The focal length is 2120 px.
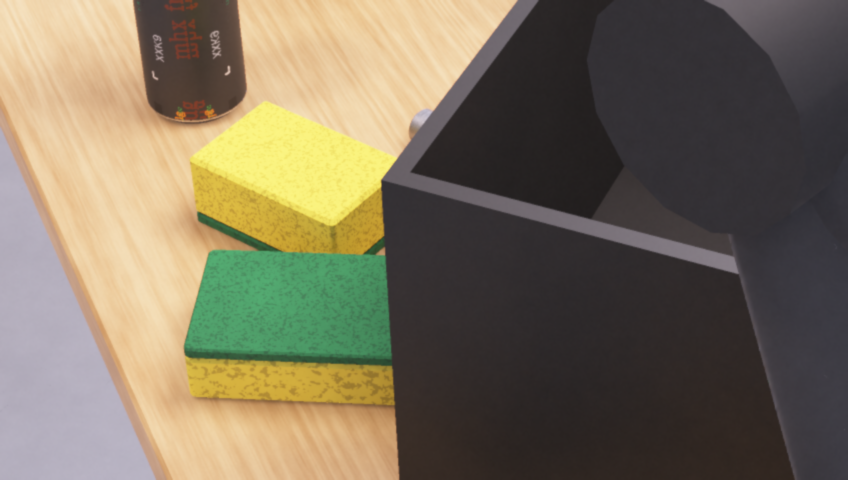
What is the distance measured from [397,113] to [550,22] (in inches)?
8.66

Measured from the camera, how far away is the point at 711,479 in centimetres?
81.3

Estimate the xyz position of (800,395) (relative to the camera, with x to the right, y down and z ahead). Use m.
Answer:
(0.110, 0.045, 0.618)

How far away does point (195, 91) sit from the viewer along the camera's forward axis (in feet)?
3.58

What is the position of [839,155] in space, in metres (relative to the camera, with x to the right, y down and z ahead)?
(0.111, -0.022, 0.565)

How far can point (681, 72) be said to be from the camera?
0.57m

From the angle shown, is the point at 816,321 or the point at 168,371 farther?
the point at 168,371

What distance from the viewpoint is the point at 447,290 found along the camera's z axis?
0.81m

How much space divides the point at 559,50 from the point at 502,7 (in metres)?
0.26

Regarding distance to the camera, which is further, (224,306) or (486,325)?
(224,306)

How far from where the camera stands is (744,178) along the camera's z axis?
57.1 cm

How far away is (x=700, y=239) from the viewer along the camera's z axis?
3.338ft

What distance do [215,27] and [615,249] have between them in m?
0.37

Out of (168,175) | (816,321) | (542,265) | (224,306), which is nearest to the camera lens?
(816,321)

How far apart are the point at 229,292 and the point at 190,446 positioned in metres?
0.07

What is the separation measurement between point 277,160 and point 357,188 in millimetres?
45

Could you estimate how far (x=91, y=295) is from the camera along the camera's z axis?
1007mm

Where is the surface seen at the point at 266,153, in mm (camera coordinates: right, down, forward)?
(-76, -42, 1020)

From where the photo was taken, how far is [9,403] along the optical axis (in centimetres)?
200.9

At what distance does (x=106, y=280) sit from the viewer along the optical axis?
1015 millimetres

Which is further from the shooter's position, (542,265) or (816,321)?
(542,265)

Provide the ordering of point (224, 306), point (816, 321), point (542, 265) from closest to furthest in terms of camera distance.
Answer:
point (816, 321), point (542, 265), point (224, 306)

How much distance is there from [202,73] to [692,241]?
0.27 meters
